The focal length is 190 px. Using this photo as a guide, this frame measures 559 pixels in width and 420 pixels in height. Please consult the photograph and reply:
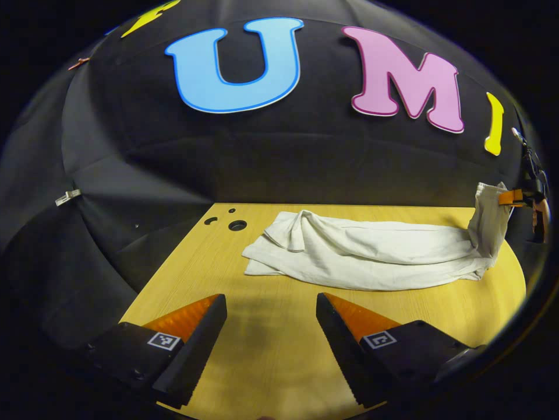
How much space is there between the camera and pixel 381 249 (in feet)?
1.243

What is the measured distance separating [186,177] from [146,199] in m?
0.194

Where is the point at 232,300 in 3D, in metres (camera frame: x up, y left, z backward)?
(-0.188, 0.086, -0.297)

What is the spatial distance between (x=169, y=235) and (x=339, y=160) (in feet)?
2.158

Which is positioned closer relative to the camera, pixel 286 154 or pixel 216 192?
pixel 286 154

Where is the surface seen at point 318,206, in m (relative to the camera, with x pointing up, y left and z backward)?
(0.012, -0.125, -0.591)

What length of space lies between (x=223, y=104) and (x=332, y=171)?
339 mm

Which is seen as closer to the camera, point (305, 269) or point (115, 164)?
point (305, 269)

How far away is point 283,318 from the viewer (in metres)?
0.260

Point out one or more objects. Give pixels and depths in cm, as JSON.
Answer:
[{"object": "table", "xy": [259, 350], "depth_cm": 20.4}, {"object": "trousers", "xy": [364, 256], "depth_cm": 36.6}]

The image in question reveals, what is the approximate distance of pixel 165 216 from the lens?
60.1 centimetres

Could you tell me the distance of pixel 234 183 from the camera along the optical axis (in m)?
0.551

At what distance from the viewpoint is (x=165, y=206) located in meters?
0.588

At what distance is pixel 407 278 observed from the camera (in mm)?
295

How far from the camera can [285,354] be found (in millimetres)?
196

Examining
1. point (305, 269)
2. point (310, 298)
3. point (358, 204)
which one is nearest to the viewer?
point (310, 298)

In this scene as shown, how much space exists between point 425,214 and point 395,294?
397 mm

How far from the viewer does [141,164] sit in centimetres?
48.6
